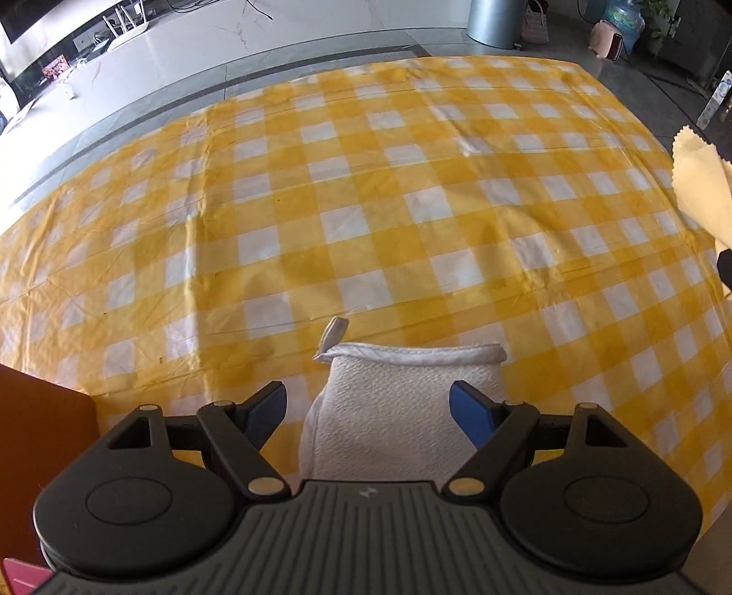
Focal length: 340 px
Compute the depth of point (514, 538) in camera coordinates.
I'd say 4.6 cm.
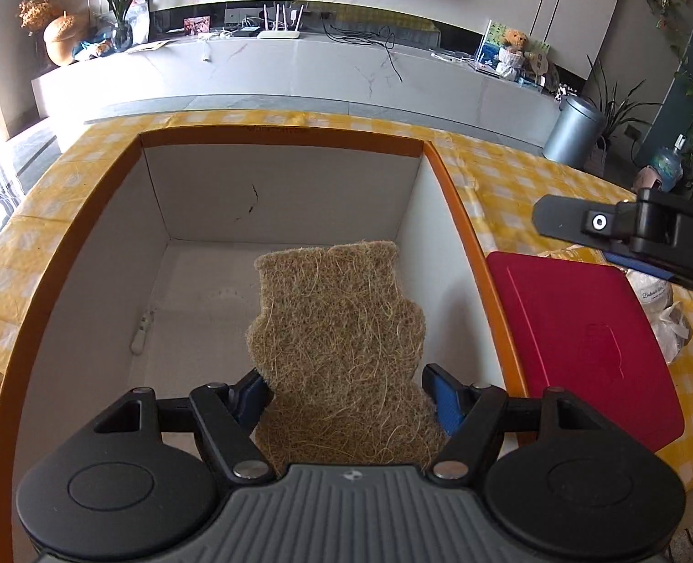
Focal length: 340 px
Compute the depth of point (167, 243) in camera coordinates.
I'd say 26.7 cm.
